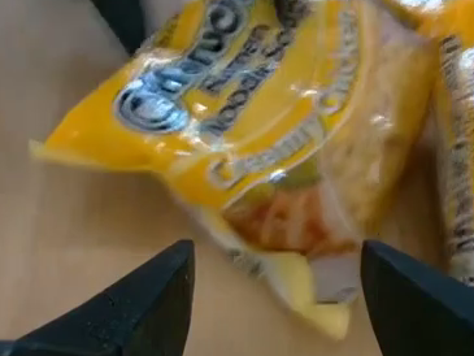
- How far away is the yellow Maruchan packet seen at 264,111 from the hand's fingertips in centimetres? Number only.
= 5.3
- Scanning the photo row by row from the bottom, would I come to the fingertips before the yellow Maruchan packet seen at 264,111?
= yes
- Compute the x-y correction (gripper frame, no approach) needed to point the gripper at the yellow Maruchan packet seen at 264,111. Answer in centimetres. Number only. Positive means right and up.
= (-0.1, 3.0)
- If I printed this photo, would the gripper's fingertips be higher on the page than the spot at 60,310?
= yes
